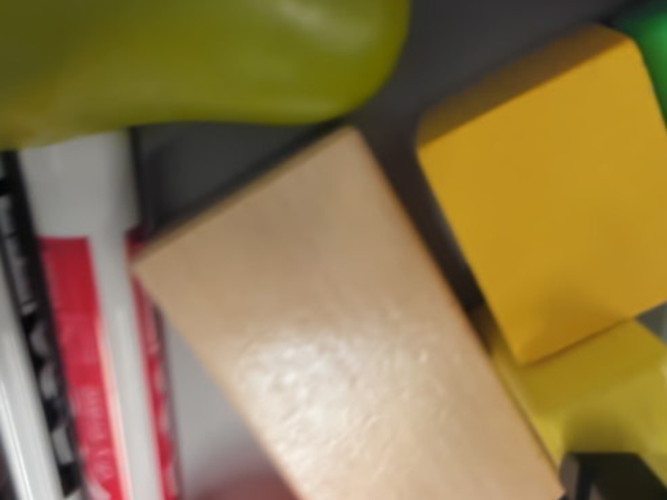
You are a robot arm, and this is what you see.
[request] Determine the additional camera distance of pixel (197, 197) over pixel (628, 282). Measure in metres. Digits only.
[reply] 0.026
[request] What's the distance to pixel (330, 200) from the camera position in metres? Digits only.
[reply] 0.117
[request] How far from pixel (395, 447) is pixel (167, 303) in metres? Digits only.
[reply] 0.050
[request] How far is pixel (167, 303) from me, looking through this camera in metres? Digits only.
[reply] 0.122
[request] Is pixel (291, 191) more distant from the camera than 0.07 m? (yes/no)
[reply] Yes
